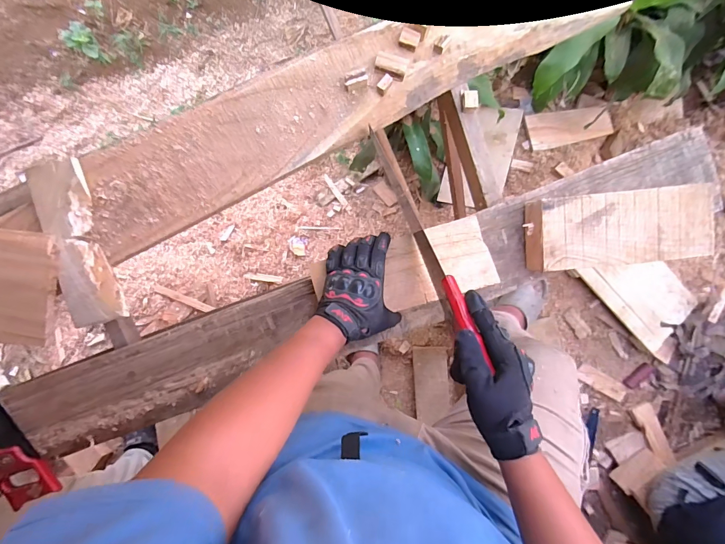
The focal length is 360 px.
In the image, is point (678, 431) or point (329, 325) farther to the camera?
point (678, 431)

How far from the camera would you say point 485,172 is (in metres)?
0.676

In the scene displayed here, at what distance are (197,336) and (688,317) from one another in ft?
5.034

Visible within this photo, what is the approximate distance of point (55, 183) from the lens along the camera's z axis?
2.041 ft

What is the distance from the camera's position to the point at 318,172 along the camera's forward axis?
1648 mm

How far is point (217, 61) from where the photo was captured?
195.1 centimetres

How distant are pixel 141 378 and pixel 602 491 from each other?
1.486 meters

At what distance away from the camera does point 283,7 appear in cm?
195.9

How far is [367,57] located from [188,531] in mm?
704

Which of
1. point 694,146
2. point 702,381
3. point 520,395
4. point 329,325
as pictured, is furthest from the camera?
point 702,381

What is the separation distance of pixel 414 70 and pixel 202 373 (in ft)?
2.197

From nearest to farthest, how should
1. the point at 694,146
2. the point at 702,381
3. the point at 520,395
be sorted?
the point at 520,395 < the point at 694,146 < the point at 702,381

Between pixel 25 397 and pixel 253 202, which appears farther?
pixel 253 202

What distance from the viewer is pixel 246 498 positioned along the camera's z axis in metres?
0.327

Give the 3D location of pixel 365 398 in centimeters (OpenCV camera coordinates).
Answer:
(0.5, 22.4, 64.0)

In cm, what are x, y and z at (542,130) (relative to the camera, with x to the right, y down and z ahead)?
(67.0, -52.6, 134.4)

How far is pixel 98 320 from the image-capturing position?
0.638 meters

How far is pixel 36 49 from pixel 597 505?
324.5 centimetres

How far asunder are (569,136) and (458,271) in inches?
43.20

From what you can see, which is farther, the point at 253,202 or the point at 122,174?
the point at 253,202

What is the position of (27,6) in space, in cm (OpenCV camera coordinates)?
(-163.6, -129.7, 175.8)

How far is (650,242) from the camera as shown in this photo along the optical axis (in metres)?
0.590

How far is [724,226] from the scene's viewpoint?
1364 millimetres
